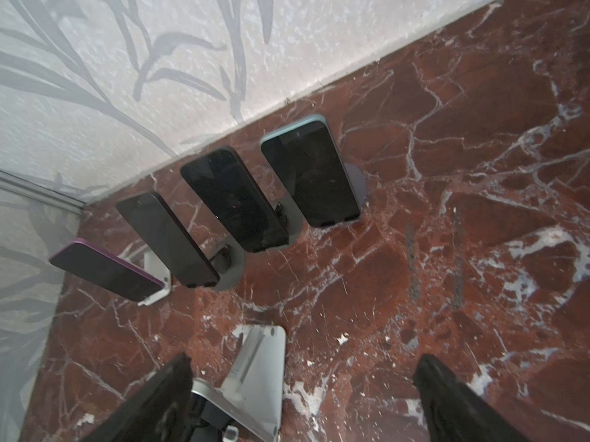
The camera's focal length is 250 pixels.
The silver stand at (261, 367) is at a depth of 30.8 cm.
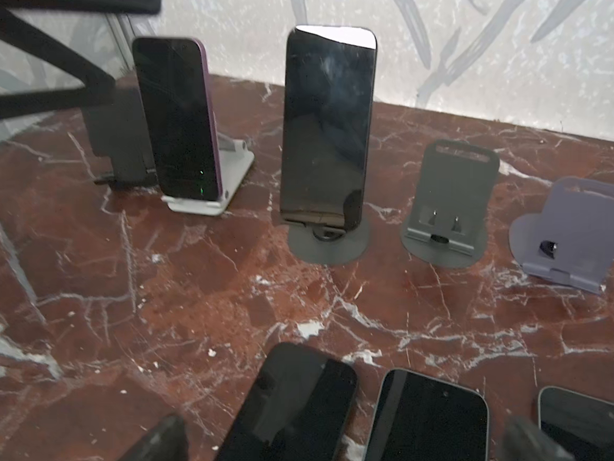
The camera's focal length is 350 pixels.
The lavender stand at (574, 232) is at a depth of 26.2 cm.
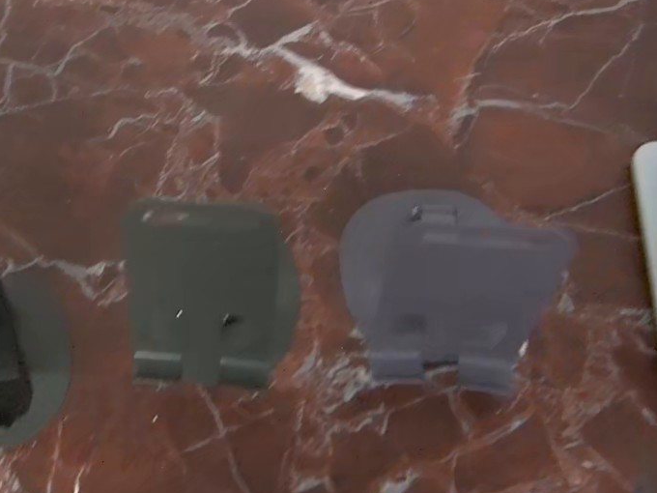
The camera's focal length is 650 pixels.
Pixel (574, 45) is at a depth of 40.0 cm.
